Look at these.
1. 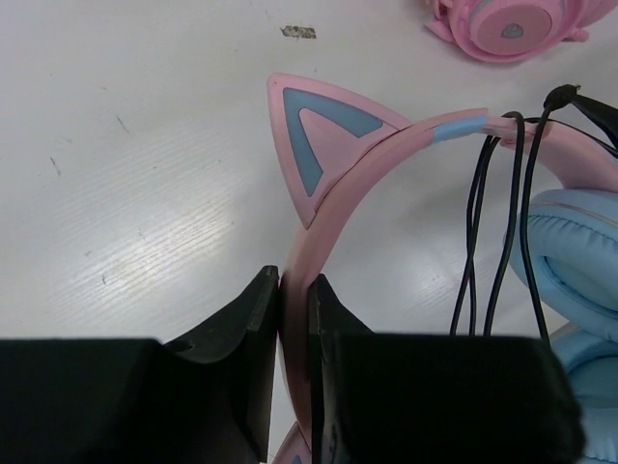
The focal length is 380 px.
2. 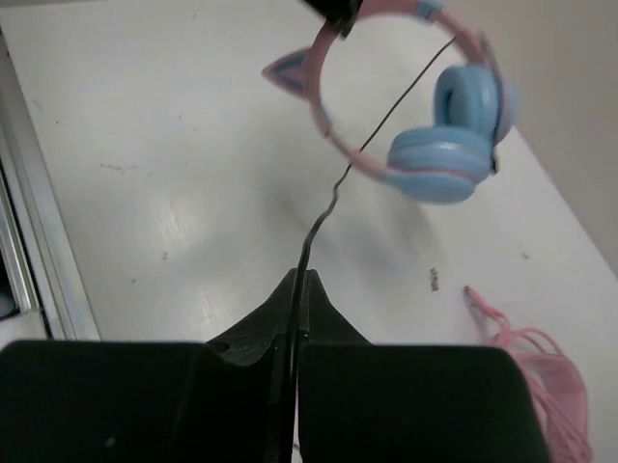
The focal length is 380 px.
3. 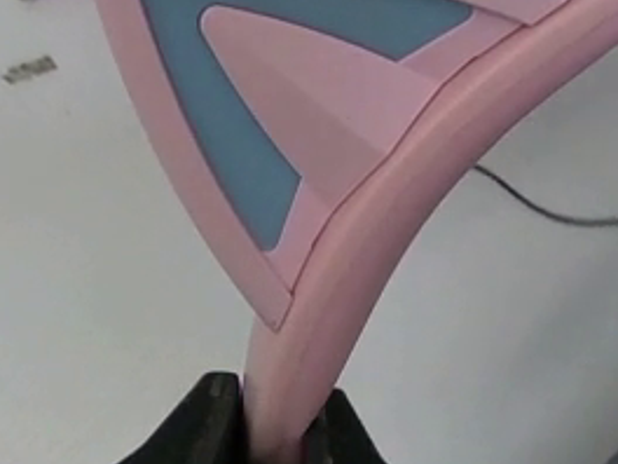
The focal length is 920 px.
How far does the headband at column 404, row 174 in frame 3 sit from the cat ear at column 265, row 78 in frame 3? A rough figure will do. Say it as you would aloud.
Two centimetres

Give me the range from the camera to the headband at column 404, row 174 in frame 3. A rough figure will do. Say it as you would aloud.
Eleven centimetres

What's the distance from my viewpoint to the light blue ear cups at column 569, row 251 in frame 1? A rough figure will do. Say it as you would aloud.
Sixteen centimetres

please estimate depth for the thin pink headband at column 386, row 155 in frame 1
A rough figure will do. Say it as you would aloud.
Thirteen centimetres

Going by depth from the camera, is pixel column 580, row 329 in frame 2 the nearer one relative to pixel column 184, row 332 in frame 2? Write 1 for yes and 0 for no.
0

